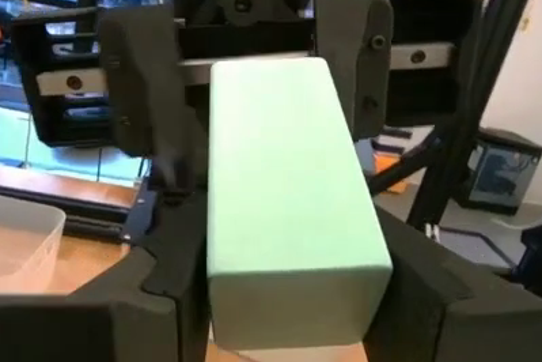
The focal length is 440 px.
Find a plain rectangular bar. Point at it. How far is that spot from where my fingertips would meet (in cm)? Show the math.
Where the fingertips would meet: at (284, 213), depth ≈ 11.0 cm
Plain rectangular bar: at (288, 200), depth ≈ 8.5 cm
Forward = object depth − fingertip depth = 8.5 − 11.0 = -2.5 cm
Right of the fingertips ≈ -0.1 cm
Down from the fingertips ≈ -0.7 cm
Straight-line distance = √(forward² + right² + down²) = √((-2.5)² + (-0.1)² + (-0.7)²) = 2.6 cm
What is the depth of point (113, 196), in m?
0.712
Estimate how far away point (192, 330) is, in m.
0.070
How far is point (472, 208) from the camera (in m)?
3.274
